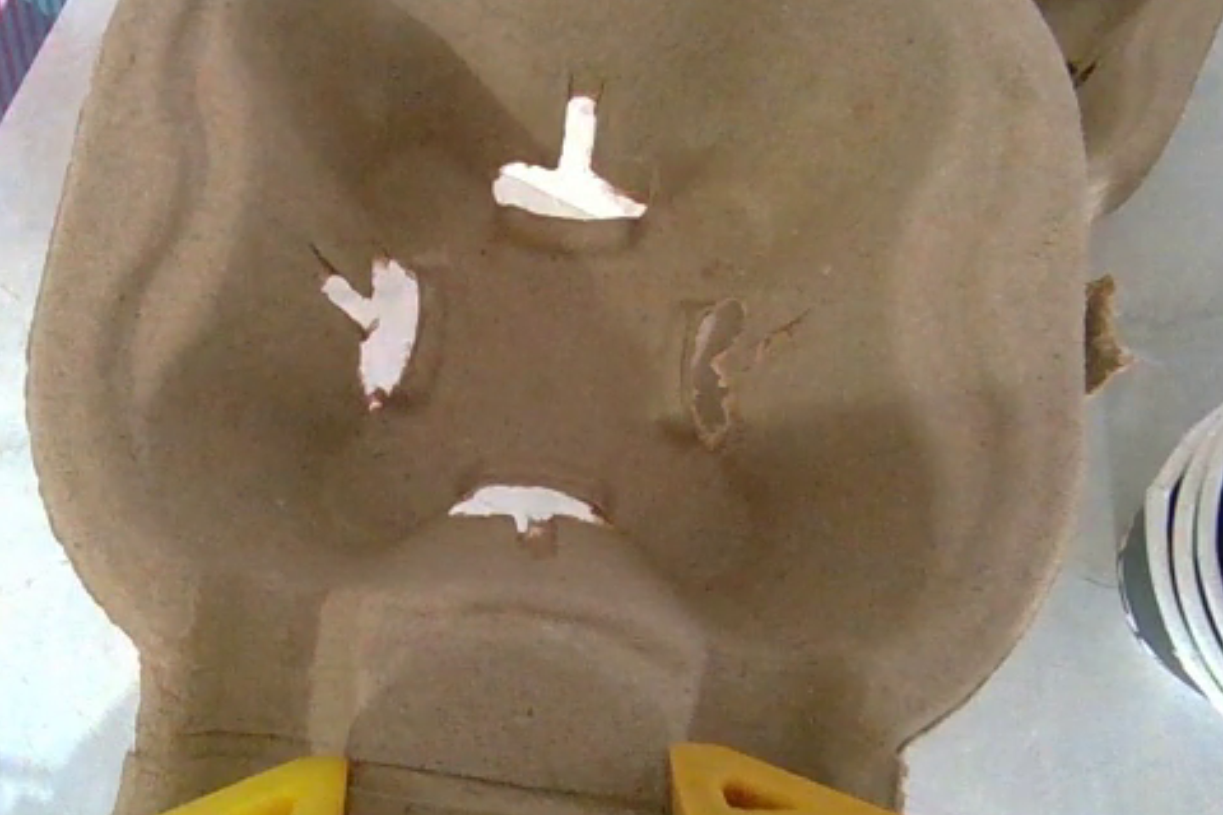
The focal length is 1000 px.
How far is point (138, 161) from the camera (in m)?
0.102
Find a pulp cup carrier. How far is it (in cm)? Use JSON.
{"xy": [579, 329], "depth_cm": 14.1}
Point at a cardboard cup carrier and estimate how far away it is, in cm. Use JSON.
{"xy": [579, 278], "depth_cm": 14.2}
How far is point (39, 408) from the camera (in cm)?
9.7
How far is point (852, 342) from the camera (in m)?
0.112
